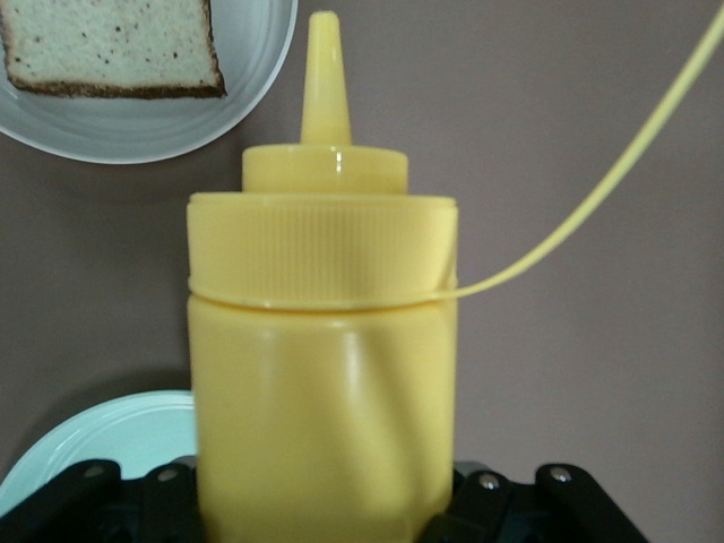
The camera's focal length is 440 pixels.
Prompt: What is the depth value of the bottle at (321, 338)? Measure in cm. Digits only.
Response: 7.8

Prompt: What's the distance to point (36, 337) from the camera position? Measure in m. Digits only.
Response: 0.259

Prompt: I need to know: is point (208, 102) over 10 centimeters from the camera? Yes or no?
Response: Yes

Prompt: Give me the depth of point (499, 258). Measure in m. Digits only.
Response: 0.317

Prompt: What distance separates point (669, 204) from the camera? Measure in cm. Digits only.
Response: 34.2

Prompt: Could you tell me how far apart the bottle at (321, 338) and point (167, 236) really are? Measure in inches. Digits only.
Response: 8.8

